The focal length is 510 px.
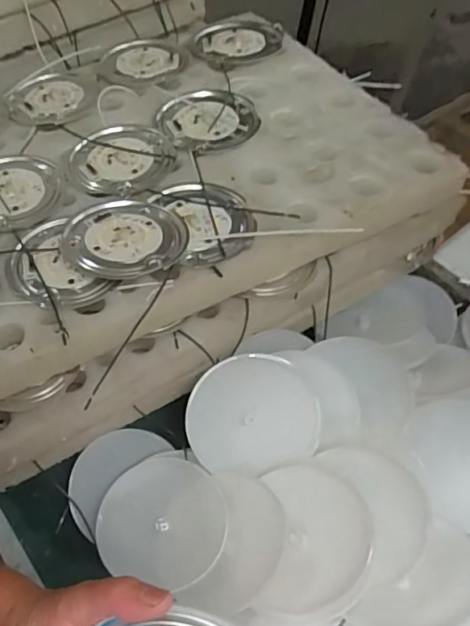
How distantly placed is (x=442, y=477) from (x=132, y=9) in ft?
2.11

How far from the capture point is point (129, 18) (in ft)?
2.33

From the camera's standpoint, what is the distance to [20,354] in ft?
1.20

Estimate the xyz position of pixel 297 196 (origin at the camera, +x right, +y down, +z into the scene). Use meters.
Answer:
(0.048, -0.099, 0.523)

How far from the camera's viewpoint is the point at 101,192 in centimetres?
49.1

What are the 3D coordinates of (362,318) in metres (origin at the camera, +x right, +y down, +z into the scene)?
(0.128, 0.015, 0.604)

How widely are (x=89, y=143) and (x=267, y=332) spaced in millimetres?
257

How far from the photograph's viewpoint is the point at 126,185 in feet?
1.62

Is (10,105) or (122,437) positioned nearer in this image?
(122,437)

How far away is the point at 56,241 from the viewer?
43.7cm

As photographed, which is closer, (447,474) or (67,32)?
(447,474)

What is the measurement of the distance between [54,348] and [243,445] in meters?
0.18

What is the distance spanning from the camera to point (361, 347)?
0.48 meters

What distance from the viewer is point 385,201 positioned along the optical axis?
0.54 metres

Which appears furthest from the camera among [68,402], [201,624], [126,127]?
[126,127]

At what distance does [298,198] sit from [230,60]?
0.773ft

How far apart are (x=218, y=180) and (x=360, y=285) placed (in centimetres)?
19.1

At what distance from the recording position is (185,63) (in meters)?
0.64

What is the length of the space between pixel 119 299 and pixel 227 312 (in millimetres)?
106

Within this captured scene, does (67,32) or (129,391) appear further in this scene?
(67,32)

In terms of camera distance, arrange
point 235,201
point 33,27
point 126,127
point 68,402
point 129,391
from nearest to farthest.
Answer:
point 68,402
point 129,391
point 235,201
point 126,127
point 33,27

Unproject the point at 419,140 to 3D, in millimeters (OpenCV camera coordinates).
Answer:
(165, -155, 585)

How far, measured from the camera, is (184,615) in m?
0.21
